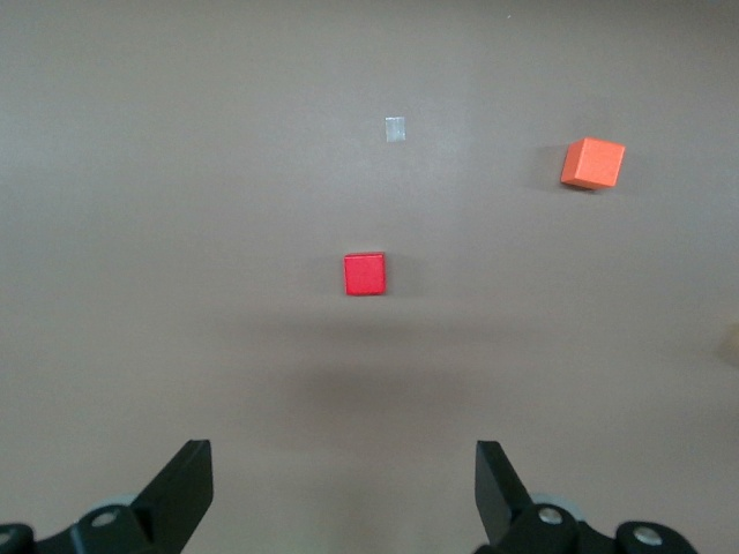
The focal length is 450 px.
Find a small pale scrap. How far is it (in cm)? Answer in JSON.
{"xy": [394, 124], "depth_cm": 56.4}
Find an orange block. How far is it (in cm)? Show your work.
Location: (594, 161)
Edges: (565, 157), (619, 170)
Size in the image = sqrt((619 - 565)**2 + (170 - 157)**2) = 56 px
True size ~ 6.3 cm
Distance = focal length * true size / size in the image = 450 * 6.3 / 56 = 50.6 cm
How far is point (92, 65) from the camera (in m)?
0.566
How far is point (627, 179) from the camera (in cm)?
56.3
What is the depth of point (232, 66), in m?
0.560
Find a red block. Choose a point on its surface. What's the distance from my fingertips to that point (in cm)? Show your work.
Where the fingertips would meet: pixel (345, 451), depth ~ 16.4 cm
Red block: pixel (363, 268), depth ~ 54.6 cm
Ahead = object depth - fingertip depth = 54.6 - 16.4 = 38.2 cm
Right of the fingertips ~ -0.2 cm
Down from the fingertips ~ -7.9 cm
Distance = sqrt(ahead**2 + right**2 + down**2) = sqrt(38.2**2 + (-0.2)**2 + (-7.9)**2) = 39.0 cm
